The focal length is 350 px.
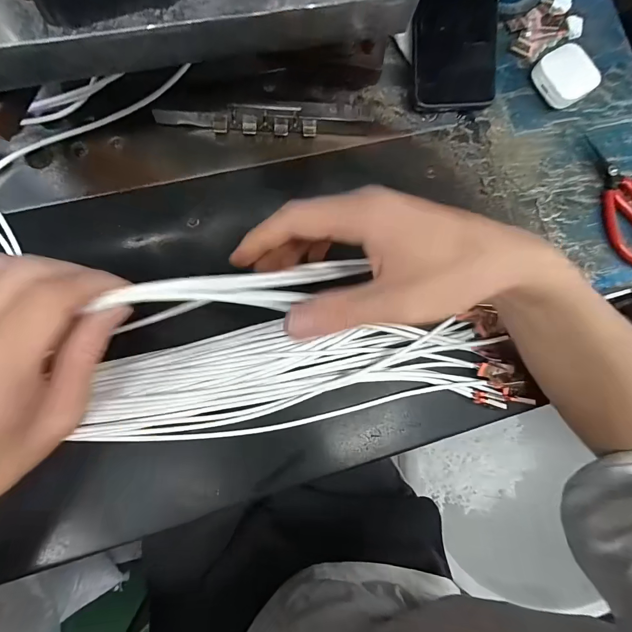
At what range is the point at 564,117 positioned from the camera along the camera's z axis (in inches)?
13.93

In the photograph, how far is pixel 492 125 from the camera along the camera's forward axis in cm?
34.1

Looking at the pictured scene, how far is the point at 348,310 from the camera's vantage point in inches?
7.17

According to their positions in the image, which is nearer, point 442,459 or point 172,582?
point 172,582

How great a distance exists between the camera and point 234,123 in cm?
29.2

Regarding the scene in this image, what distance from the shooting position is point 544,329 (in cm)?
23.5

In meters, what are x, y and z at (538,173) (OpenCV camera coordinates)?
(0.203, -0.130, 0.340)

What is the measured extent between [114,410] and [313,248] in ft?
0.59

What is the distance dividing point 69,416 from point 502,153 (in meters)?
0.39

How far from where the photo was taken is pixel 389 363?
0.921ft

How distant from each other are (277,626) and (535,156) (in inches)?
21.05

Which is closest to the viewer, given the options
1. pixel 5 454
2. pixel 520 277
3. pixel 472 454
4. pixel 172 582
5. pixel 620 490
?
pixel 5 454

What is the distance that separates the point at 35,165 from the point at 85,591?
0.94 metres

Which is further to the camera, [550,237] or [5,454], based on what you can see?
[550,237]

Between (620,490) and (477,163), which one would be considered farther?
(477,163)

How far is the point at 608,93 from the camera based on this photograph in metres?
0.36

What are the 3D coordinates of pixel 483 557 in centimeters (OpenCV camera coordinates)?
(41.5, 60.4, 88.6)

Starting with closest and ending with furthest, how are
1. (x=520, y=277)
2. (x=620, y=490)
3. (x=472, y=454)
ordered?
(x=520, y=277) < (x=620, y=490) < (x=472, y=454)

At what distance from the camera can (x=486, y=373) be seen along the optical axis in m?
0.29

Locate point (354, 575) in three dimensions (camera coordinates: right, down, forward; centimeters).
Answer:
(4.4, 30.2, 40.4)

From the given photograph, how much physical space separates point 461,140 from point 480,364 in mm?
203

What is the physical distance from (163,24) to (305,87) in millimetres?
165

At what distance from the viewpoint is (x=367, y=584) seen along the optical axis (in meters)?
0.40
